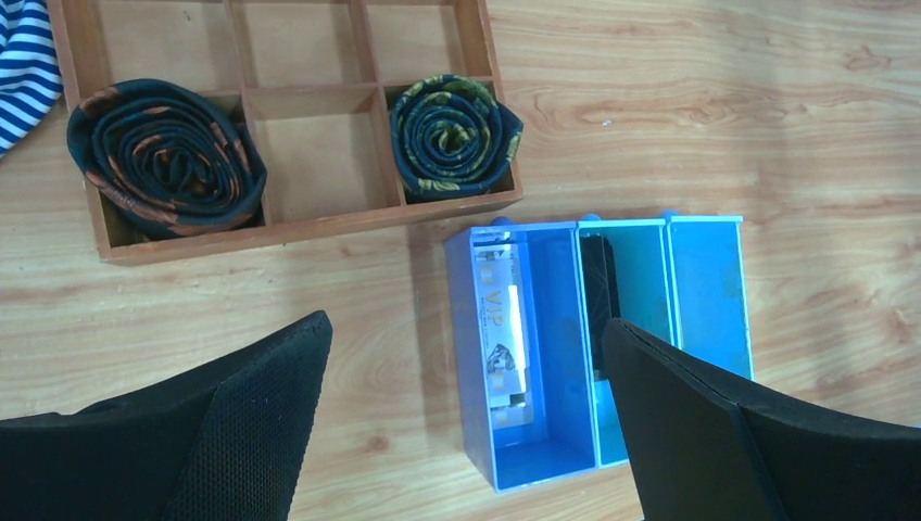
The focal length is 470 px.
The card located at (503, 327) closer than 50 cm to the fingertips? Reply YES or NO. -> YES.
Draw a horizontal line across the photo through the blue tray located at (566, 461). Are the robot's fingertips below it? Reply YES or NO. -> NO.
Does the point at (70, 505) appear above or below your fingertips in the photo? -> Below.
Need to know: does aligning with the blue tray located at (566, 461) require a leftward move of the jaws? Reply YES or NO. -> NO.
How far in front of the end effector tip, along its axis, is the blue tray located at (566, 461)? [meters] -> 0.023
